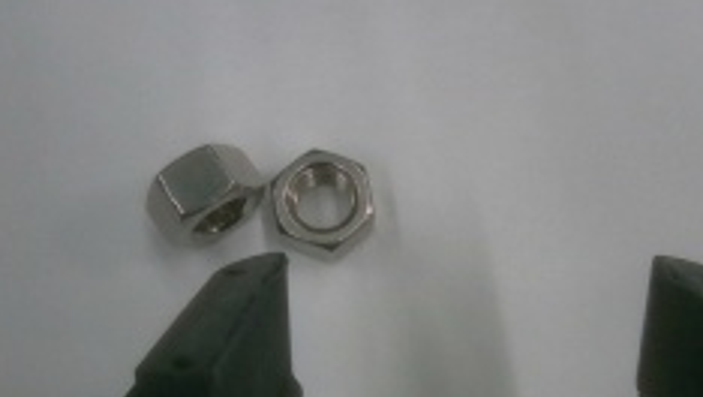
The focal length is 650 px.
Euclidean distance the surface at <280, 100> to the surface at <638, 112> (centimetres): 9
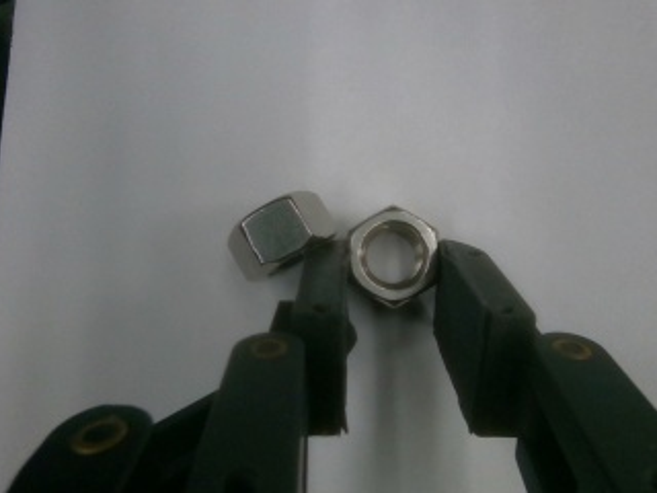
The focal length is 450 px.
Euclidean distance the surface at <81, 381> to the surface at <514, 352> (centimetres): 10
